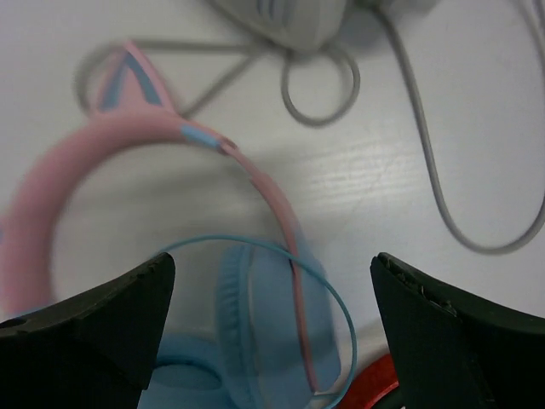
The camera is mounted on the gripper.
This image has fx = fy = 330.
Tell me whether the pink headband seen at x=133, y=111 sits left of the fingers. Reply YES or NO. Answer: YES
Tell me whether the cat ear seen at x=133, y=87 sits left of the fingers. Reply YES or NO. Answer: YES
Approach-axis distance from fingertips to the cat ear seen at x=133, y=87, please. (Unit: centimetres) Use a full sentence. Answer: The approach depth from the fingertips to the cat ear seen at x=133, y=87 is about 8.5 cm.
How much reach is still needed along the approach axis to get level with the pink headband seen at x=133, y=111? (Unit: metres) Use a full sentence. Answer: In the gripper's forward direction, the gap from the tips to the pink headband seen at x=133, y=111 measures 0.077 m.
